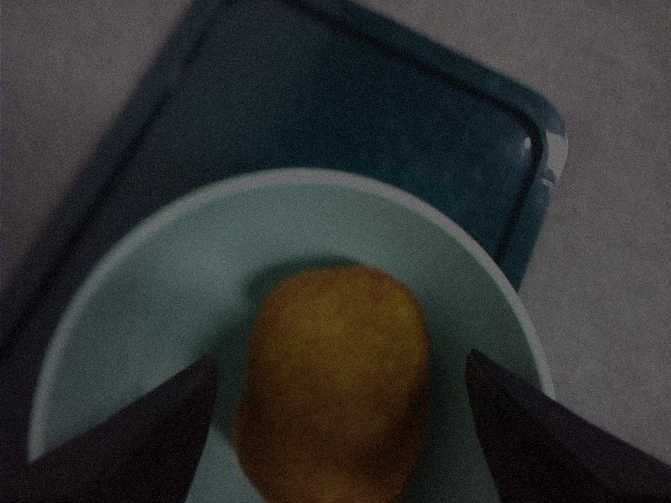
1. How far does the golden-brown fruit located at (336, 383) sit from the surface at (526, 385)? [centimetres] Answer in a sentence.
The direct distance between the surface at (526, 385) and the golden-brown fruit located at (336, 383) works out to 4.2 centimeters.
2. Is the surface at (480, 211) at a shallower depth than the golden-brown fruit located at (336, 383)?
No.
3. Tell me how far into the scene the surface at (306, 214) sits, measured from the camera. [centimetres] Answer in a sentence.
The range from the camera to the surface at (306, 214) is 14.3 centimeters.
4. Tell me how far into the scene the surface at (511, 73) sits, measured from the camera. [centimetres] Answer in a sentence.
The range from the camera to the surface at (511, 73) is 20.7 centimeters.
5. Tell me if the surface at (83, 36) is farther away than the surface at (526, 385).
Yes.
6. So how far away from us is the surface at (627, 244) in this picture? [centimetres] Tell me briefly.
The camera depth at the surface at (627, 244) is 19.5 centimeters.
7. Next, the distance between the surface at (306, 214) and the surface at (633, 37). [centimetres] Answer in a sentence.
The straight-line distance between the surface at (306, 214) and the surface at (633, 37) is 18.6 centimeters.
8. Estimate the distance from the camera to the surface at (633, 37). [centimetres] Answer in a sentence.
The camera's distance to the surface at (633, 37) comes out to 22.0 centimeters.
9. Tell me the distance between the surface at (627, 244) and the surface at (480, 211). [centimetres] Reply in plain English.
Straight-line distance, the surface at (627, 244) to the surface at (480, 211): 6.4 centimeters.
